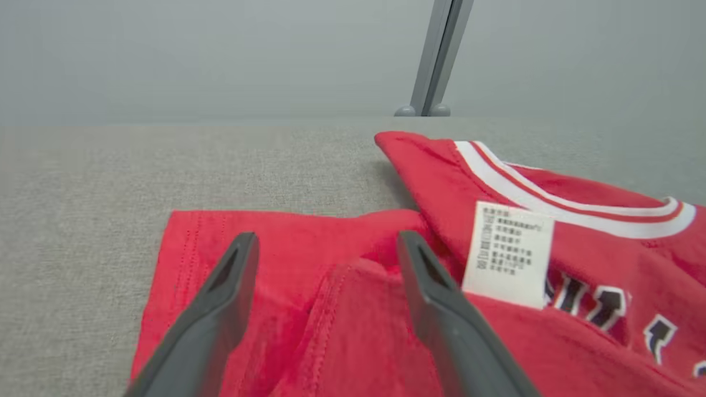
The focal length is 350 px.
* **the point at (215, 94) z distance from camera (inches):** 22
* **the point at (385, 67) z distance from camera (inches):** 23
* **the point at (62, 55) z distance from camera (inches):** 18
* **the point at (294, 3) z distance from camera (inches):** 20
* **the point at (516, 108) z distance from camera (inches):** 27
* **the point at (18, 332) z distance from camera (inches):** 6
